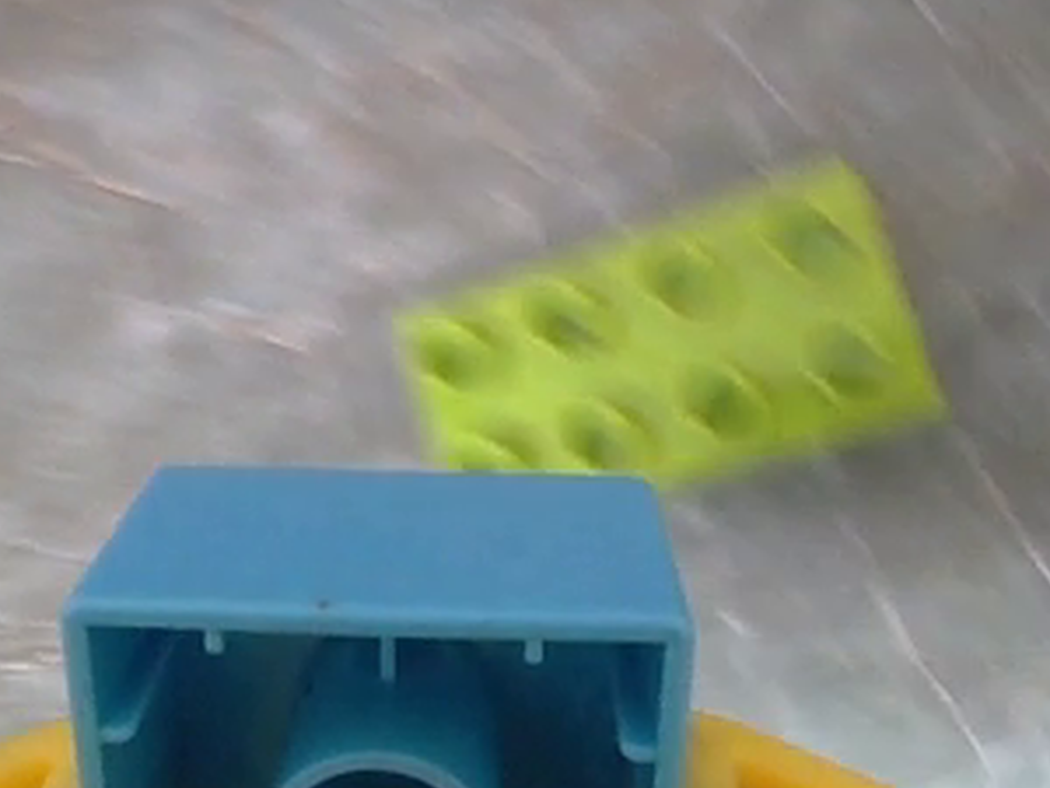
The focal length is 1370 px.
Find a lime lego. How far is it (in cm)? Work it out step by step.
Pixel: (673, 365)
Edges: (425, 431), (902, 281)
Apparent size = √((902 − 425)² + (431 − 281)²) = 500 px
Real size ≈ 6.5 cm
Depth = focal length × real size ÷ apparent size = 1370 × 6.5 ÷ 500 = 17.8 cm
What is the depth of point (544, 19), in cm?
19.3
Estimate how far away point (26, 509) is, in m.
0.225
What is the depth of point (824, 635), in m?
0.175
